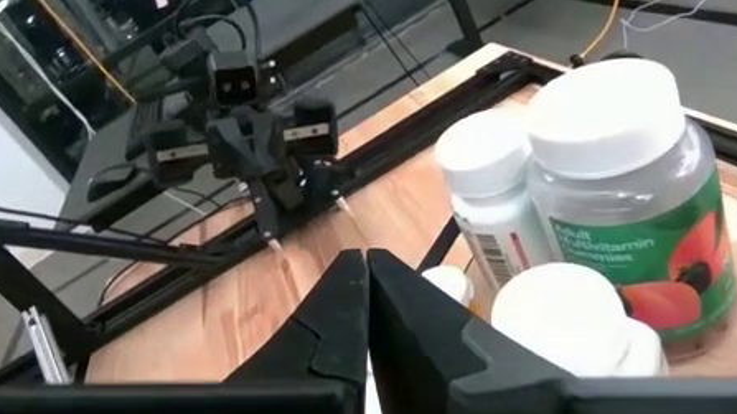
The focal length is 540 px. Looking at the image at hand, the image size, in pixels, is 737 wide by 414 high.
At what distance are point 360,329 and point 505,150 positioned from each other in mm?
183

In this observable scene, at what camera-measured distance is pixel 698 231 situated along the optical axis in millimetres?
198

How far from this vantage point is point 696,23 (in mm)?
2317

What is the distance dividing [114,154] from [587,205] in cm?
124.6

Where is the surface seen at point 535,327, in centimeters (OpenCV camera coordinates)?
(5.1, 3.7, 17.3)

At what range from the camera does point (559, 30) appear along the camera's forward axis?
2.815m

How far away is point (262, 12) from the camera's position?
4.390ft

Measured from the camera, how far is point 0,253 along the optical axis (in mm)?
642

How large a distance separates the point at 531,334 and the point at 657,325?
3.17 inches

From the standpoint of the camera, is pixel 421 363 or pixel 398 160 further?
pixel 398 160

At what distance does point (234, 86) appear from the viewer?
530mm

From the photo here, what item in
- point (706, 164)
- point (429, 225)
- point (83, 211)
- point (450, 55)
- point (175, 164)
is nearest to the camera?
point (706, 164)

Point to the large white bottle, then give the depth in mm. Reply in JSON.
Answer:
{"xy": [615, 195], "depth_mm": 191}

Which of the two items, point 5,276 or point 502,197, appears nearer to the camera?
point 502,197

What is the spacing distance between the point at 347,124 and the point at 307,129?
2.569 meters

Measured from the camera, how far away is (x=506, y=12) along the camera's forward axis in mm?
3343

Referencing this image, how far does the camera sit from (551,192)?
0.683 ft

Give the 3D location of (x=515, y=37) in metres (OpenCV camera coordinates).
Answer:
(0.815, -0.952, 3.016)
